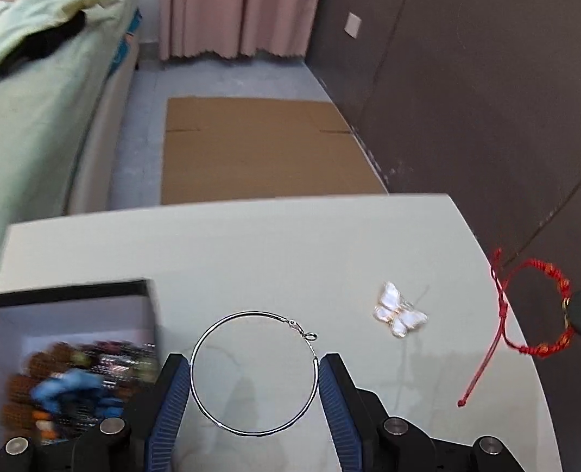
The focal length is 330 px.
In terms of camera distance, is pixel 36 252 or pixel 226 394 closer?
pixel 226 394

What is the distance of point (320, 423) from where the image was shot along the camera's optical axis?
18.1 centimetres

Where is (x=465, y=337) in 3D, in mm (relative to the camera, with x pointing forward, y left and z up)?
(239, -146, -78)

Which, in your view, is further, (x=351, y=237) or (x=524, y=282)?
(x=524, y=282)

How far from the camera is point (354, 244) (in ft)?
0.90

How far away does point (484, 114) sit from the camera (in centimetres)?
63.5

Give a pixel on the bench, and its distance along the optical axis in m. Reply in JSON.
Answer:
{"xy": [303, 245], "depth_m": 0.262}

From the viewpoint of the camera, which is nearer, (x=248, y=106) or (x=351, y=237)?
(x=351, y=237)

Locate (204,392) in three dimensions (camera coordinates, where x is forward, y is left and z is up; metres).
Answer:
(0.178, 0.050, -0.093)

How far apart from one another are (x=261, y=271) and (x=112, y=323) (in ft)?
0.36

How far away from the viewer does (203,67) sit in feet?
4.58

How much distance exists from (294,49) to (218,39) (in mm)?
378

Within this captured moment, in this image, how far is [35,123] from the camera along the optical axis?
12.61 inches

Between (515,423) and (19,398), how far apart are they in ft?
1.15

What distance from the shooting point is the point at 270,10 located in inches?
50.11

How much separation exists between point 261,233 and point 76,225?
151 mm

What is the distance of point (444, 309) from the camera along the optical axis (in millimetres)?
252

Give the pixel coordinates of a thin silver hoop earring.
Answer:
(253, 375)

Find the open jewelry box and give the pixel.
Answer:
[65,364]

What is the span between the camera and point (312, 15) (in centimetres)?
133.3
